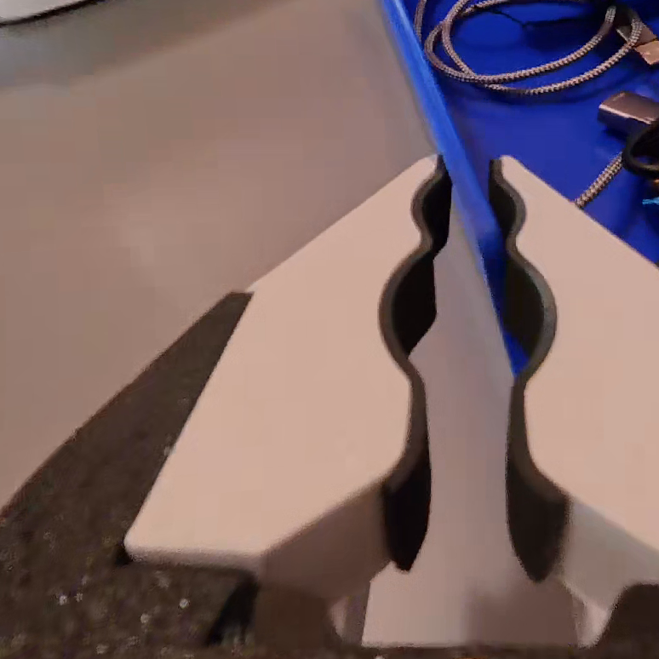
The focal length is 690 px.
- Distance from camera: which is greater, the spot at (353, 341) or the spot at (620, 233)? Reply in plain English.
- The spot at (620, 233), by depth.
- What's the depth of the spot at (295, 449) in this frame? Reply in plain English.
- Maybe 7.9 centimeters.
- If you stretched a string from the spot at (232, 434) straight to the spot at (516, 191), how long would it be? Reply in plain English.
- About 6.3 centimeters.
- depth of the spot at (516, 191)
Reply in plain English.
- I'd estimate 11.3 centimeters.
- Could you estimate how far the spot at (242, 564) is from the camera? Reply in plain English.
- Maybe 7.0 centimeters.
- How far away does the spot at (137, 656) sit from the point where this was shot? Reply in plain English.
- The spot at (137, 656) sits about 6.5 centimeters away.
